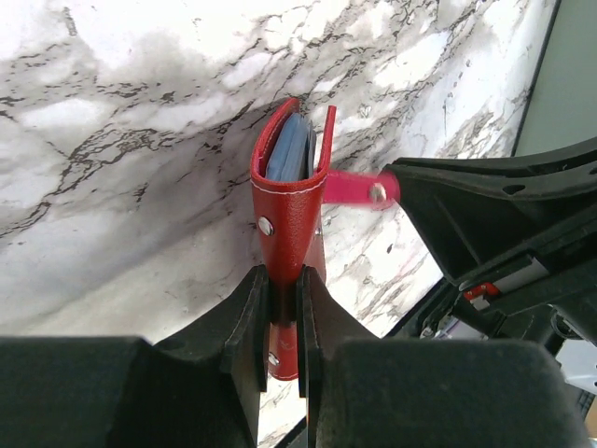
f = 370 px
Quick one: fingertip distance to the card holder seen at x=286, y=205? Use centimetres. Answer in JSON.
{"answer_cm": 4.9}
